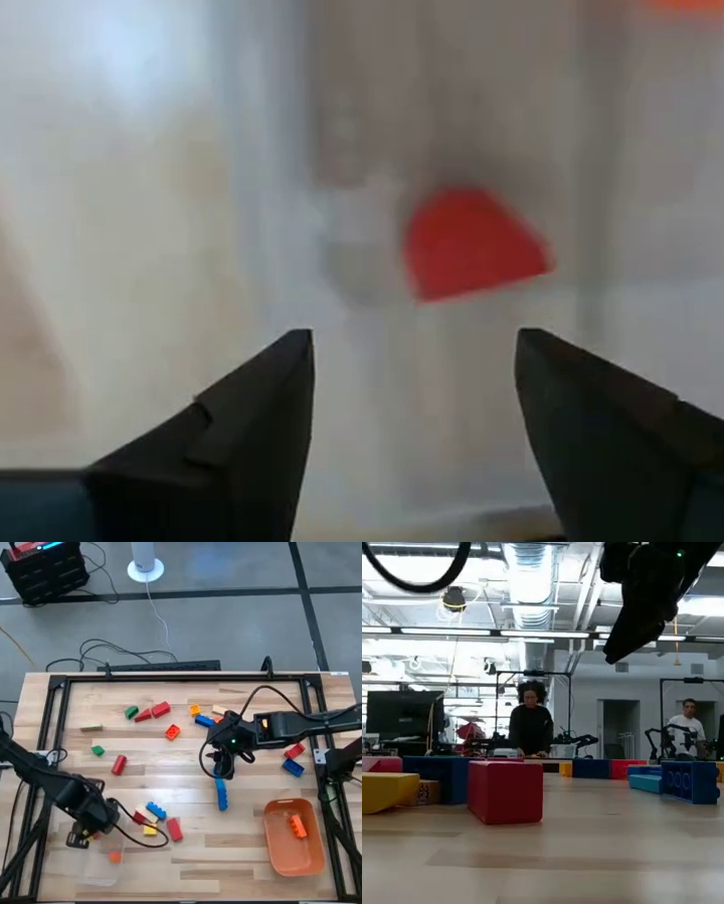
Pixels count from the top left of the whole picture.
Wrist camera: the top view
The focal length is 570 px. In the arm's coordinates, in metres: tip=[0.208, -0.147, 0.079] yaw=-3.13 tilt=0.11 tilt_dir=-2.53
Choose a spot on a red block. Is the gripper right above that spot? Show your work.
Red block: pixel (472, 243)
Where the gripper would land: (371, 247)
Error right in the image ≈ 0.033 m
Error up in the image ≈ 0.001 m
Image right, in the arm's axes = (cos(yaw), sin(yaw)) = (cos(-3.13), sin(-3.13)) = (-1.000, -0.012)
Image up, in the arm's axes = (-sin(yaw), cos(yaw)) = (0.012, -1.000)
Move = error right · image right + error up · image up = 0.033 · (-1.000, -0.012) + 0.001 · (0.012, -1.000) = (-0.033, -0.001) m
Goal = tip + move = (0.208, -0.147) + (-0.033, -0.001) = (0.175, -0.148) m
Distance to move = √((-0.033)² + (-0.001)²) = 0.033 m
Lined up (within 0.02 m)? 0.033 ≥ 0.02, so no
